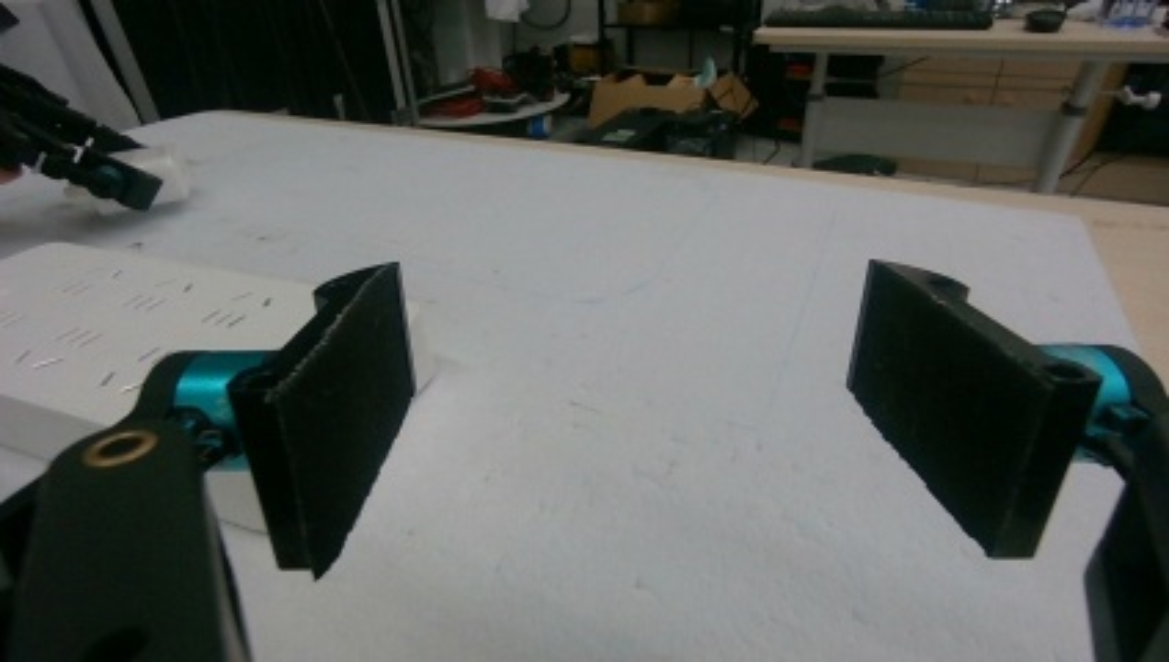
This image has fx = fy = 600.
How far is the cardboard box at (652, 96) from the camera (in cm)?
272.1
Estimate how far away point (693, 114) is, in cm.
189.0
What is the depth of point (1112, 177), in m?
1.935
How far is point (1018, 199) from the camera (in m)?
0.362
